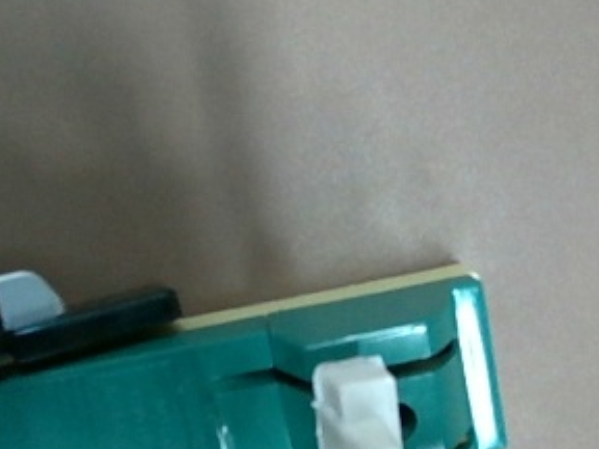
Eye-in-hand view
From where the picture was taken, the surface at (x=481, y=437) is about 7 inches away.
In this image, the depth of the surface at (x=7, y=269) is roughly 8 inches.
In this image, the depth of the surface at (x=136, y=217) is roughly 8 inches.
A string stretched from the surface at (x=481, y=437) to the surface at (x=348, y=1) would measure 4 inches.
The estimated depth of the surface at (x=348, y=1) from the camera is 8 inches.
